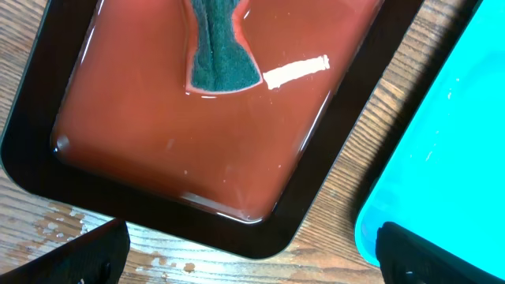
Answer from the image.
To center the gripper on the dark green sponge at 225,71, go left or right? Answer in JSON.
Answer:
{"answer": "left"}
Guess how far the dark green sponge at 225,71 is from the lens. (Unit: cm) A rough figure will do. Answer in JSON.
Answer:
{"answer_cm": 16}
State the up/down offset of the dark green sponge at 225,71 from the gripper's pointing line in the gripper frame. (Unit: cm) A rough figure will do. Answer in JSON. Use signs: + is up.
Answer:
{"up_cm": 4}
